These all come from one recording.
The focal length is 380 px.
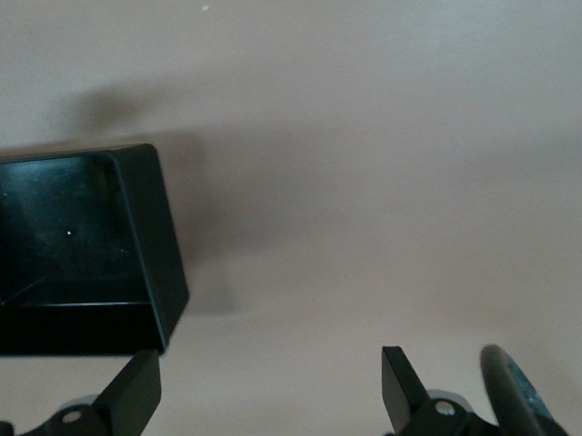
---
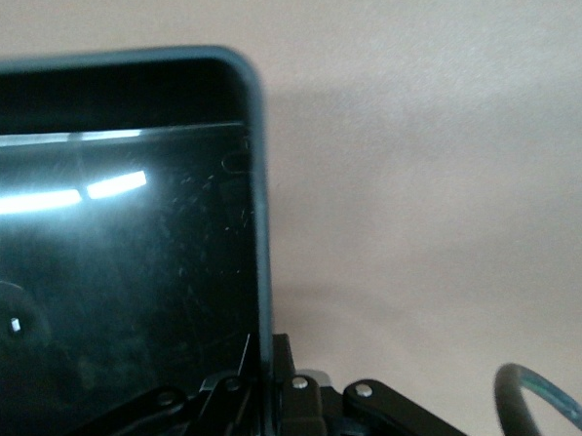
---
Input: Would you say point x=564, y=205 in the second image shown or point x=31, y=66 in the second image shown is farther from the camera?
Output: Point x=564, y=205 in the second image shown is the more distant one.
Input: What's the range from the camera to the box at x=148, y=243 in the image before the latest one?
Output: It's about 396 millimetres away.
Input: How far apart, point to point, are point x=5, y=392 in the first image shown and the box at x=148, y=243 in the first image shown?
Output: It comes to 475 millimetres.
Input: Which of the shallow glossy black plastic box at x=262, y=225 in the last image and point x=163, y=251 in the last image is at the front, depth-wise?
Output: I'd say the shallow glossy black plastic box at x=262, y=225 in the last image.
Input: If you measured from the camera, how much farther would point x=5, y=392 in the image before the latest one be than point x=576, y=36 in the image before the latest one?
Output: Point x=5, y=392 in the image before the latest one sits 269 millimetres further back.
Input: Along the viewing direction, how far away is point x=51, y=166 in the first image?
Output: 459 millimetres or so.
